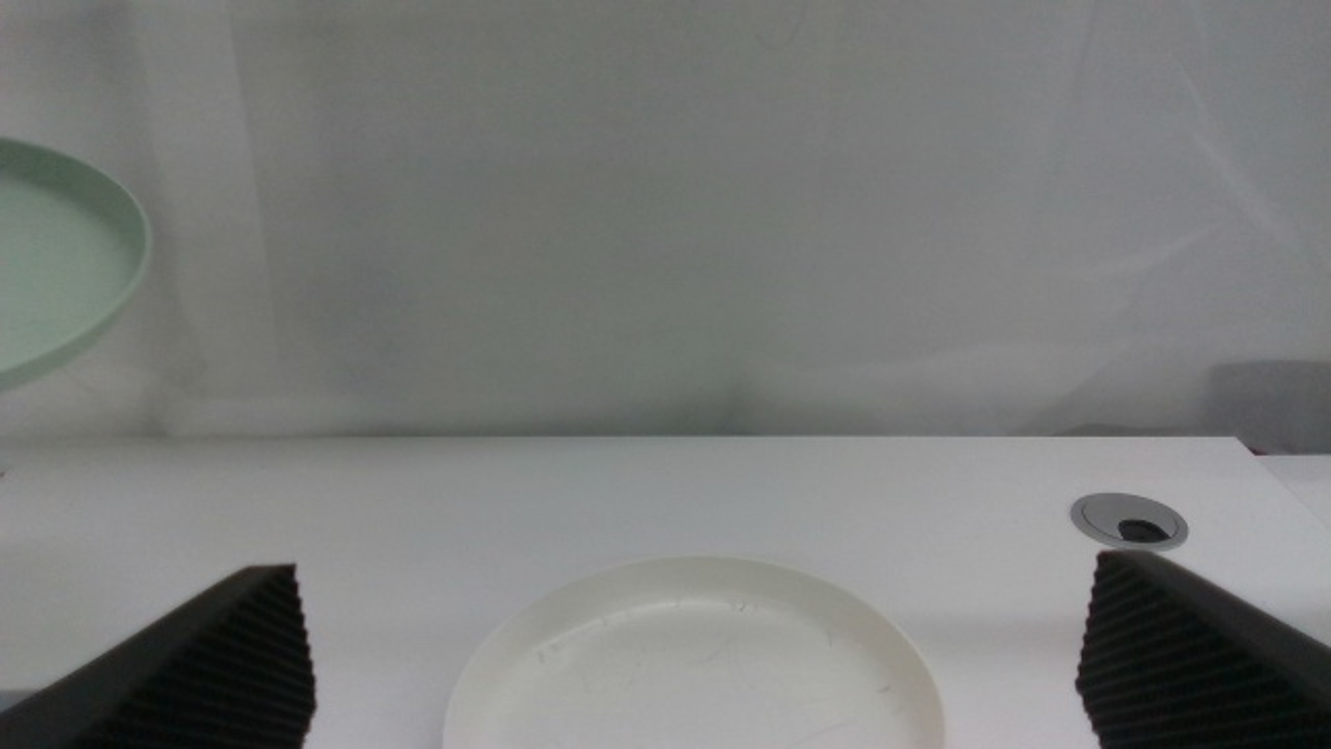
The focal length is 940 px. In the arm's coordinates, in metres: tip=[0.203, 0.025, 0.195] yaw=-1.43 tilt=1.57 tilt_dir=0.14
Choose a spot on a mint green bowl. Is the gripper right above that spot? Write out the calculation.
Mint green bowl: pixel (75, 236)
Spot straight below the gripper: below the image
Offset right in the image ≈ -0.282 m
Offset up in the image ≈ 0.334 m
Image right, in the arm's axes = (cos(yaw), sin(yaw)) = (cos(-1.43), sin(-1.43)) = (0.140, -0.990)
Image up, in the arm's axes = (-sin(yaw), cos(yaw)) = (0.990, 0.140)
Move = offset right · image right + offset up · image up = -0.282 · (0.140, -0.990) + 0.334 · (0.990, 0.140) = (0.291, 0.326) m
New position = tip + move = (0.203, 0.025) + (0.291, 0.326) = (0.494, 0.351) m
Length of the move = √(0.291² + 0.326²) = 0.437 m
Lined up (within 0.02 m)? 0.437 ≥ 0.02, so no
